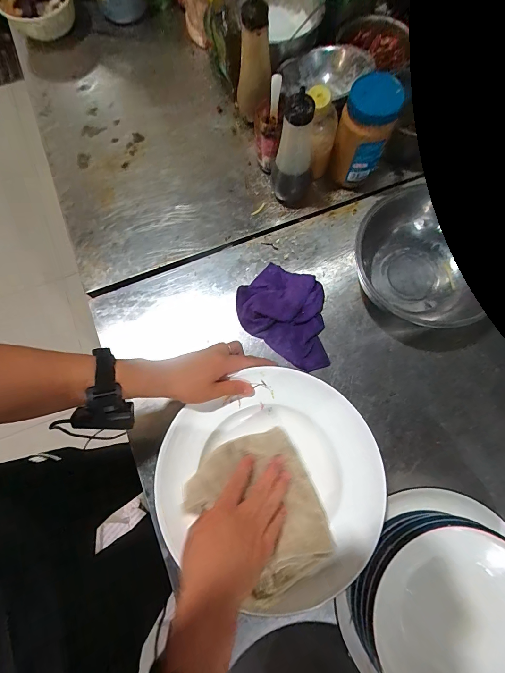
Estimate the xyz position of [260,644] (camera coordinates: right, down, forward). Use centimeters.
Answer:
(1.2, 48.1, 50.6)

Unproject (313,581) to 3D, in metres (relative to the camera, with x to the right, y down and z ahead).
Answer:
(0.076, 0.309, 0.409)

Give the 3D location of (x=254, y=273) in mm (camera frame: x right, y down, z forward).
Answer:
(4, -123, 635)

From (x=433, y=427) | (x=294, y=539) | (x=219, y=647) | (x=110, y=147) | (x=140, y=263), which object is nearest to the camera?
(x=219, y=647)

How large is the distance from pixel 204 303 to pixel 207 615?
461 mm

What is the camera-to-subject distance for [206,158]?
69.8 cm

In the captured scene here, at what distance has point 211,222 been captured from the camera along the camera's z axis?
65.8 cm

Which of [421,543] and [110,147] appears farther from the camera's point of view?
[110,147]

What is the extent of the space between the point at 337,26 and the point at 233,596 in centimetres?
94.9

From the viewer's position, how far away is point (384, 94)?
0.509 meters

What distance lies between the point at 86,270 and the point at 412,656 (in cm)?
79.7

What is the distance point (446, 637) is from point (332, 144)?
2.542 ft

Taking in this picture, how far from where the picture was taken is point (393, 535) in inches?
18.00

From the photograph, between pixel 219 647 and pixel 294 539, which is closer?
pixel 219 647

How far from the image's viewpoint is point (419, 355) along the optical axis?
596 millimetres

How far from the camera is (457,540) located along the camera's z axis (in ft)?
1.392

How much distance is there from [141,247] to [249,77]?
0.391 meters

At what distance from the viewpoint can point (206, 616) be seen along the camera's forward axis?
12.42 inches

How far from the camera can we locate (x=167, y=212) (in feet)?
2.172

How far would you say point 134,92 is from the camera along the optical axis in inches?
27.89

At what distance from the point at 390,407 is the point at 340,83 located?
619mm

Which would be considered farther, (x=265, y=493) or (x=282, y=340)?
(x=282, y=340)

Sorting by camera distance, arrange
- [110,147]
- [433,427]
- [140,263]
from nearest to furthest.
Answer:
[433,427] < [140,263] < [110,147]
